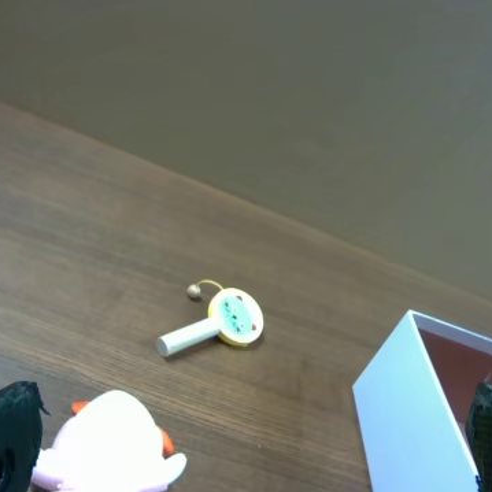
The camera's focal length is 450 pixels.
**Question:** Ranked by vertical place in the image, with rank 1 nearest the top edge, which of the yellow disc rattle at (233, 322) or the pink toy at (106, 458) has the higher-numbered rank?
**Answer:** The pink toy

**Question:** Using pixel coordinates with the origin at the top-left corner, does the yellow disc rattle at (233, 322) have a larger x value than the pink toy at (106, 458)?
**Answer:** Yes

**Question:** Suppose the lens is sharp at the distance of the pink toy at (106, 458). Is the yellow disc rattle at (233, 322) blurry from being in front of the focus or behind the focus?
**Answer:** Behind the focus

**Question:** Pulled directly away from the camera, would the pink toy at (106, 458) lead the way ahead of the yellow disc rattle at (233, 322)?
**Answer:** No

**Question:** Ranked by vertical place in the image, with rank 1 nearest the top edge, which of the pink toy at (106, 458) or the yellow disc rattle at (233, 322) has the lower-numbered rank?
**Answer:** The yellow disc rattle

